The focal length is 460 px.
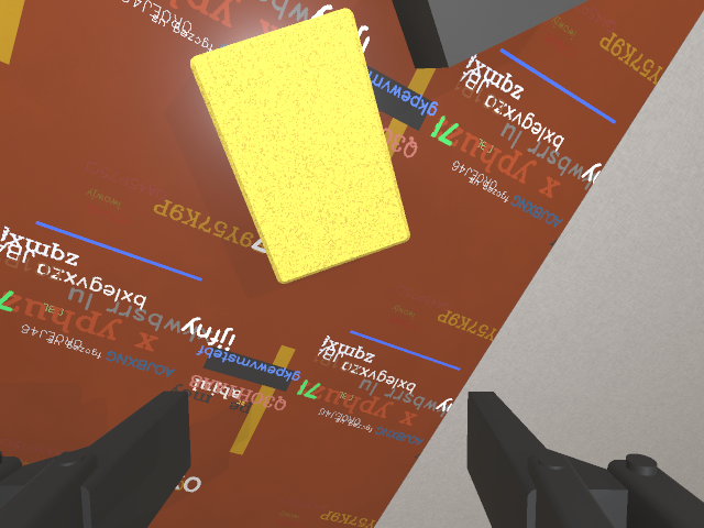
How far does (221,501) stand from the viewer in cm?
29.0

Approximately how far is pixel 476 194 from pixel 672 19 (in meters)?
0.124

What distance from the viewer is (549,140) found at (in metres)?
0.238

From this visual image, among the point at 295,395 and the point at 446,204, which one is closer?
the point at 446,204

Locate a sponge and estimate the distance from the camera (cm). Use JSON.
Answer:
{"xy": [306, 143], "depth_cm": 18.6}

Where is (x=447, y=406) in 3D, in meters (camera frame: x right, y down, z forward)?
(0.060, 0.090, 0.294)

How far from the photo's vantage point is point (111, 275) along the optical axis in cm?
22.5

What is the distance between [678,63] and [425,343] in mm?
1016

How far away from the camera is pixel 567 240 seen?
1051 millimetres

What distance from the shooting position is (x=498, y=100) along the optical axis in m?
0.226

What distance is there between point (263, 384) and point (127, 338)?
0.250 feet

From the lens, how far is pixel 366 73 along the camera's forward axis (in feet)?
0.593

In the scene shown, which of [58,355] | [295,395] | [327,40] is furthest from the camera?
[295,395]

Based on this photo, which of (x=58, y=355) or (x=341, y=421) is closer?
(x=58, y=355)

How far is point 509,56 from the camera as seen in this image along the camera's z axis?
21.9 cm

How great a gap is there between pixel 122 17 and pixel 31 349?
0.537 ft

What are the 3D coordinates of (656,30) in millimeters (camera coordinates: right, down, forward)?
(149, -114, 227)

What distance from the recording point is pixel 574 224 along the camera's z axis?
3.410 feet
